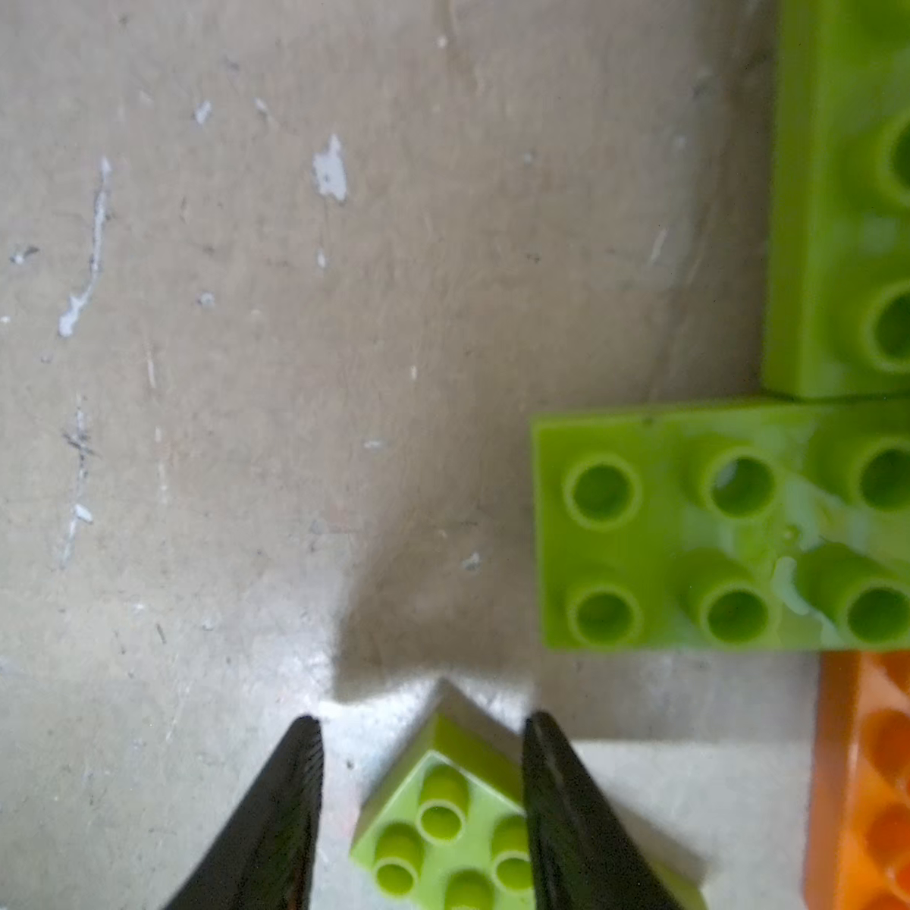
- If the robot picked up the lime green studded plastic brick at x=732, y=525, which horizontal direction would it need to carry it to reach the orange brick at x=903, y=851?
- Right
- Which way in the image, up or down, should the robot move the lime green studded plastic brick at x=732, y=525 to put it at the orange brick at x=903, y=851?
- Down
